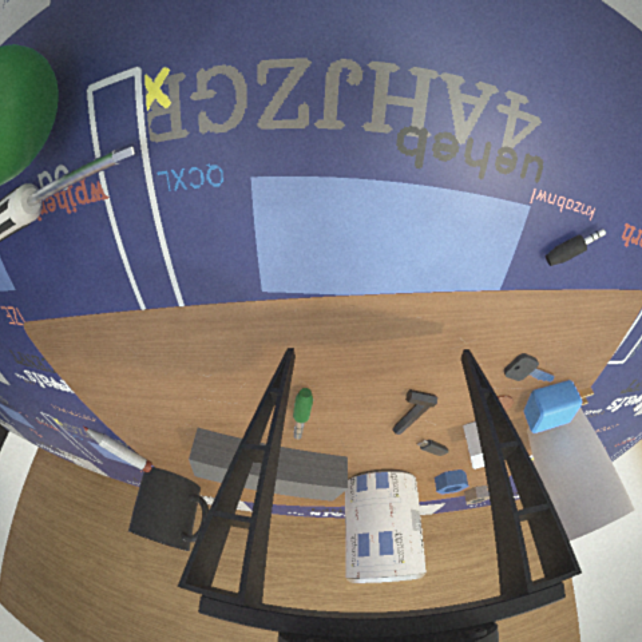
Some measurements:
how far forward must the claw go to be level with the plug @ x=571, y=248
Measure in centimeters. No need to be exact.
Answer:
1 cm
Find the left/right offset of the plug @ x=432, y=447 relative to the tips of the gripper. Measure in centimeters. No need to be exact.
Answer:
right: 5 cm
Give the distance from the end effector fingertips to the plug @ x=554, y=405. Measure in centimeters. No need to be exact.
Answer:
14 cm
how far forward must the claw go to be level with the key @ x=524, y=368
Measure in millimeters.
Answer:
16 mm
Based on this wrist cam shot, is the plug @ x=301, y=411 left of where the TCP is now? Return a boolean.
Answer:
true
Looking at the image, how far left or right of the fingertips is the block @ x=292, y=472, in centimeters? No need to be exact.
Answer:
left: 6 cm
